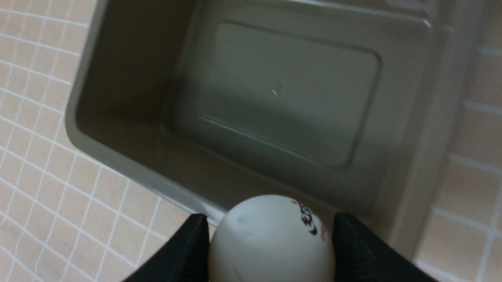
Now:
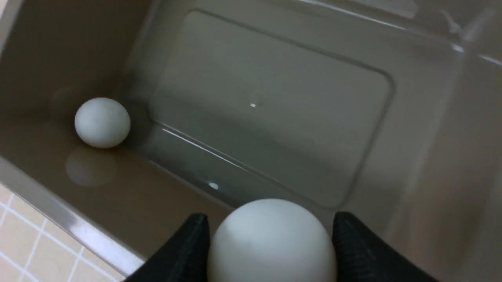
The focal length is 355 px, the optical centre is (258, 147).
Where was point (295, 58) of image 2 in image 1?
[305, 53]
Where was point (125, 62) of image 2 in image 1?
[176, 70]
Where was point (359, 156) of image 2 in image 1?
[359, 123]
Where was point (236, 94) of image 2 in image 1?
[261, 86]
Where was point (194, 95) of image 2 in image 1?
[229, 91]
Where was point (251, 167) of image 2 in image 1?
[275, 141]
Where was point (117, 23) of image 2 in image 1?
[169, 41]
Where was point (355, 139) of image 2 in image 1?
[355, 110]
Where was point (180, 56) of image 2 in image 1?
[217, 62]
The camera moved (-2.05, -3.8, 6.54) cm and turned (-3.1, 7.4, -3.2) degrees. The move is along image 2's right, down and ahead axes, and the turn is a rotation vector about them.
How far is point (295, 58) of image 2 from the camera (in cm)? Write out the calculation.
Same point in image 1: (305, 53)
Lens distortion: small
With the camera's turn undone = (305, 53) rotated by (3.1, -7.4, 3.2) degrees = (265, 35)
Shift in x = 265 - 295 = -30 px
Pixels from centre = 265 - 258 = 7 px
Depth = (focal length * move right - pixels from centre * move ahead) / shift = (355 * (-2.05) - 7 * 6.54) / (-30) = (-727.75 - 45.78) / (-30) = -773.53 / (-30) = 25.8 cm
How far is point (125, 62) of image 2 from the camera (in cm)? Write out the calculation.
Same point in image 1: (176, 70)
Lens distortion: small
With the camera's turn undone = (176, 70) rotated by (3.1, -7.4, 3.2) degrees = (130, 40)
Shift in y = 40 - 62 = -22 px
Pixels from centre = 40 - 147 = -107 px
Depth = (focal length * move down - pixels from centre * move ahead) / shift = (355 * (-3.8) - (-107) * 6.54) / (-22) = (-1349 - (-699.78)) / (-22) = -649.22 / (-22) = 29.5 cm
